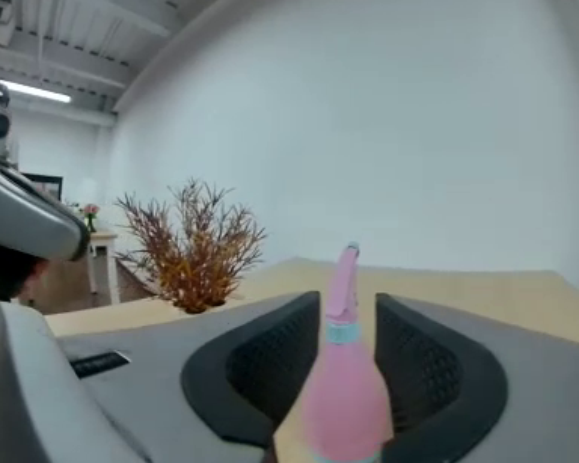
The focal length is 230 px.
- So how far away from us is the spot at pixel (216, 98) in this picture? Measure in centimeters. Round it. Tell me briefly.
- Relative to the camera, the spot at pixel (216, 98) sits at a depth of 141 centimeters.
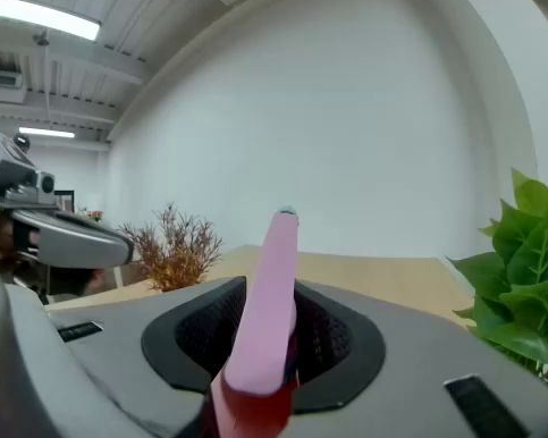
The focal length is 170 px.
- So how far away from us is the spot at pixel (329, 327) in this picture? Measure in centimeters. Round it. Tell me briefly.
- Relative to the camera, the spot at pixel (329, 327) sits at a depth of 7 centimeters.
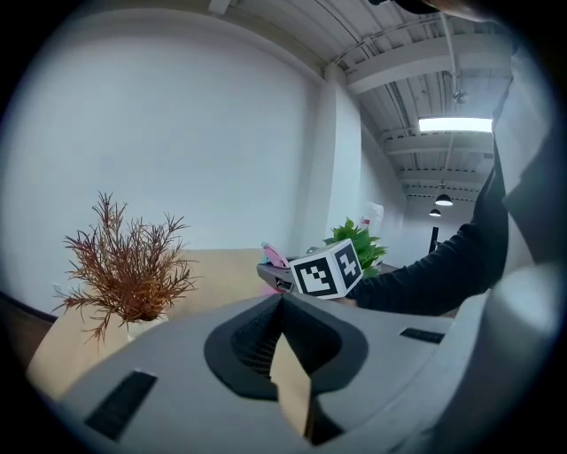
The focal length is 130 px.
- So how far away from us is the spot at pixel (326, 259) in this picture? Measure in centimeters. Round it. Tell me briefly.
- Relative to the camera, the spot at pixel (326, 259) sits at a depth of 17 centimeters.
